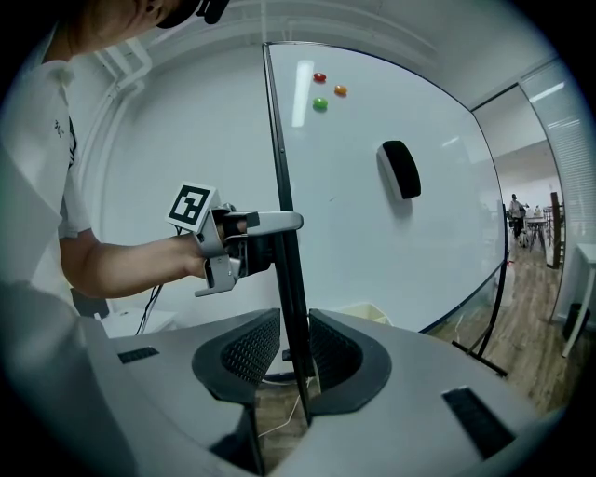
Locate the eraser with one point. (x=399, y=169)
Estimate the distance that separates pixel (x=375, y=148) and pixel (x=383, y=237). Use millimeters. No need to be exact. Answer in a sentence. I'd say 175 millimeters.
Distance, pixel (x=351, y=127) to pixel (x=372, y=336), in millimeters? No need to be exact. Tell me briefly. 323 millimeters
